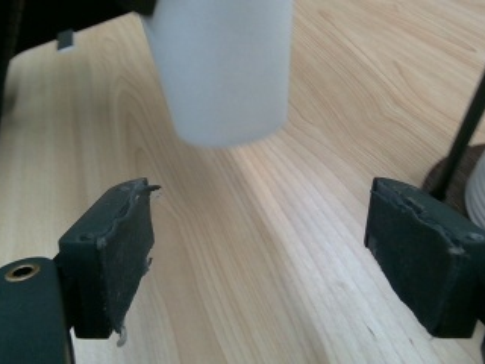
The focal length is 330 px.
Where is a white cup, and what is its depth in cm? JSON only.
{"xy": [219, 40], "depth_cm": 12.5}
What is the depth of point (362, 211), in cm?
19.7
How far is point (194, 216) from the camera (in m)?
0.216
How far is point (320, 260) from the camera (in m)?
0.183
